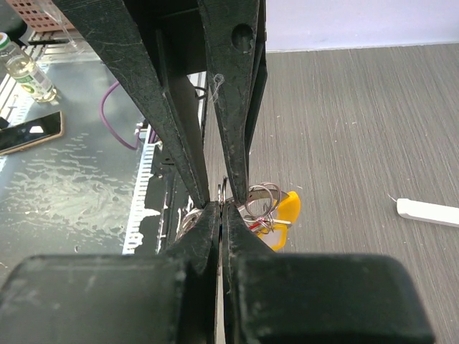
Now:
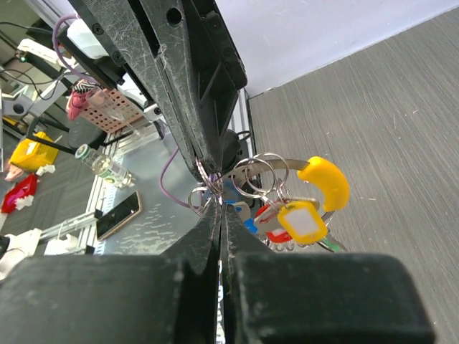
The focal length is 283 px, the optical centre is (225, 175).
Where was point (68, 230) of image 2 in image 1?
out of view
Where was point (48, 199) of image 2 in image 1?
out of view
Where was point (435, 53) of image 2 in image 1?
[383, 78]
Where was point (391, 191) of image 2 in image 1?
[316, 185]
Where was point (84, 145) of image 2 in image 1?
[3, 35]
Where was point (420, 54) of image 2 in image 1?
[372, 75]
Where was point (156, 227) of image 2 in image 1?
[77, 158]
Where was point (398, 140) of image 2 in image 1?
[334, 143]
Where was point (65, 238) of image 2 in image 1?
out of view
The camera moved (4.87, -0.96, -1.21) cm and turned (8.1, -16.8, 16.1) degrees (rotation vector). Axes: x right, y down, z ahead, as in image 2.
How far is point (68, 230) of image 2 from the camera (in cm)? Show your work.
In image 1: out of view, so can't triangulate
Depth by eye ≈ 86.4 cm
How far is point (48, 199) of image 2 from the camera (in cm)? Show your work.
In image 1: out of view, so can't triangulate
Depth by eye ≈ 268.0 cm
